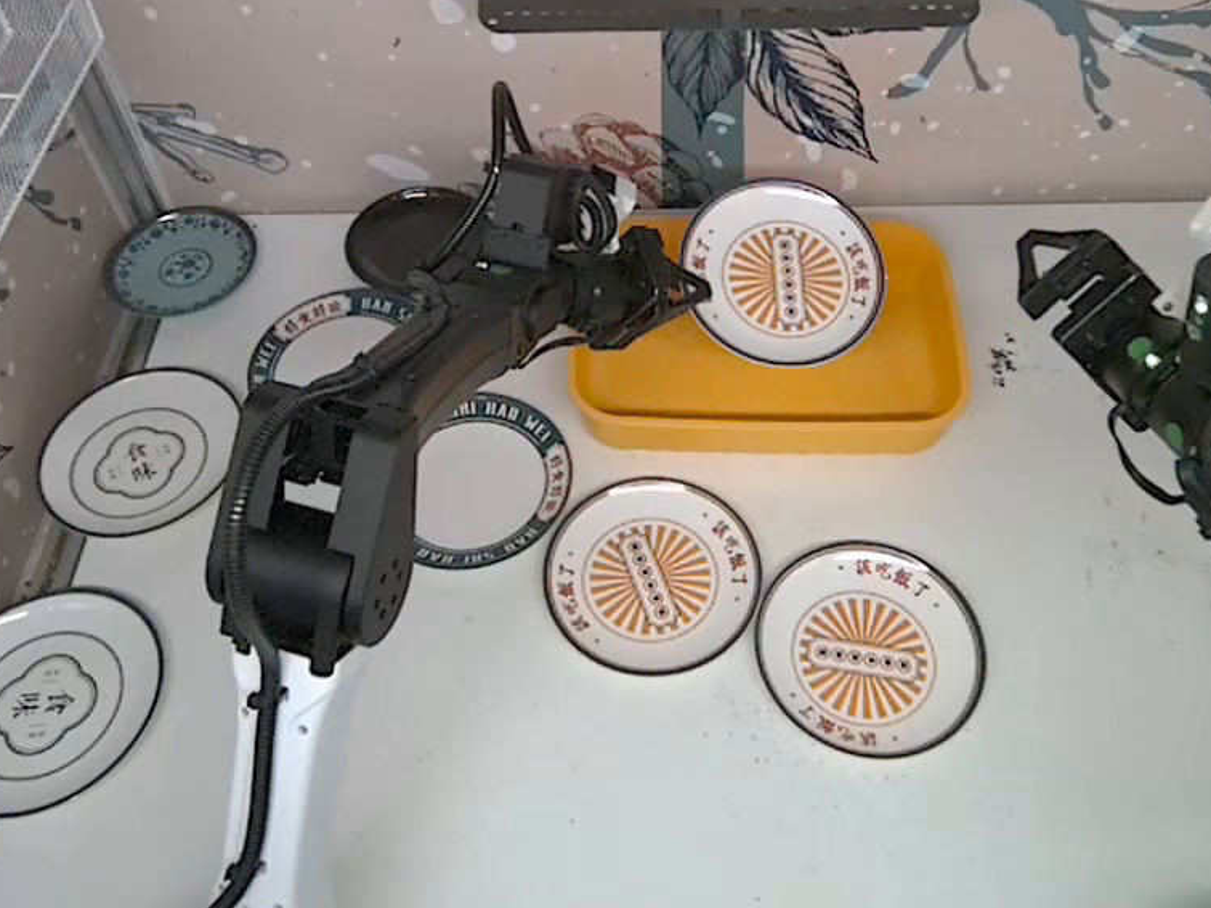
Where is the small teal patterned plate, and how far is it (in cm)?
(186, 257), 120.3 cm
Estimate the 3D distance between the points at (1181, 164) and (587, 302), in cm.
69.6
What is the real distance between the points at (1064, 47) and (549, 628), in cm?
72.4
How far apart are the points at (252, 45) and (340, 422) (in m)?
0.614
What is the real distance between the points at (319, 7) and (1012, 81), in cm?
67.1
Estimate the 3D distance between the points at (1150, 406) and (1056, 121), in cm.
58.8
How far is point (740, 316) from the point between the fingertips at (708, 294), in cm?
3.4
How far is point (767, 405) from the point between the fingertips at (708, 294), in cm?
10.7
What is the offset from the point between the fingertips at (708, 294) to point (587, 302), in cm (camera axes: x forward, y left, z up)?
-10.8, 9.7, -0.9
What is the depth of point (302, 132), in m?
1.190
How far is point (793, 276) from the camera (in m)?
1.016
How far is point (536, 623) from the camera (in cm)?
94.4
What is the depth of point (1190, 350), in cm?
62.3
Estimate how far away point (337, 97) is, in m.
1.151
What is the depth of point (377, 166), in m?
1.223
